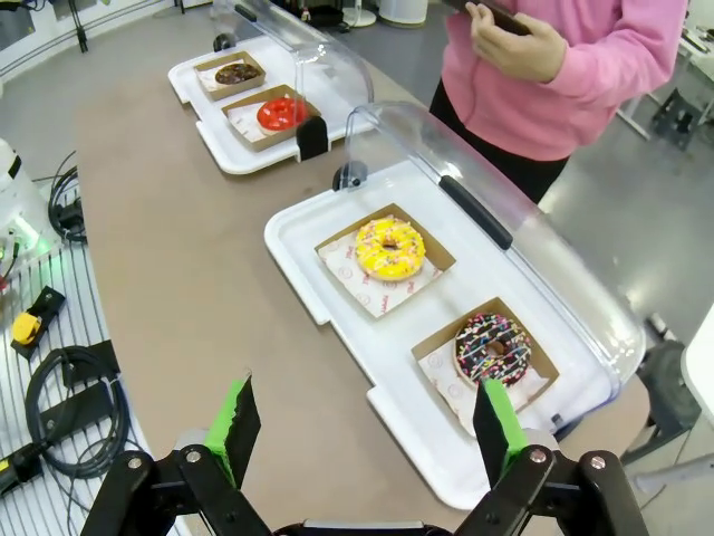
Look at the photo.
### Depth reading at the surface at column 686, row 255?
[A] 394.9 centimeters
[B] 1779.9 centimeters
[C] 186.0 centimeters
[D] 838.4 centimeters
C

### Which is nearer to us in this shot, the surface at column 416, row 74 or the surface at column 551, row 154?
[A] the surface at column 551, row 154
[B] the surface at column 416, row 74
A

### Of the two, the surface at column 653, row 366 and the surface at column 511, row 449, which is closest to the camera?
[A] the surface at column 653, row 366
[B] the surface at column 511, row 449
B

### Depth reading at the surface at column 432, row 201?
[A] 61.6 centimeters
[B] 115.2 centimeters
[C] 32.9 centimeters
A

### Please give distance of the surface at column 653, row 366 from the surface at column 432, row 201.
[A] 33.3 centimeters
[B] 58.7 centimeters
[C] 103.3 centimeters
C

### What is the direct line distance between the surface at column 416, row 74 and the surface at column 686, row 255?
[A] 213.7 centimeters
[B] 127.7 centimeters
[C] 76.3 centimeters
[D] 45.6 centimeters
A

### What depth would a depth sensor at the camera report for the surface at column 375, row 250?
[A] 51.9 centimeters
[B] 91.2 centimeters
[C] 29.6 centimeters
A

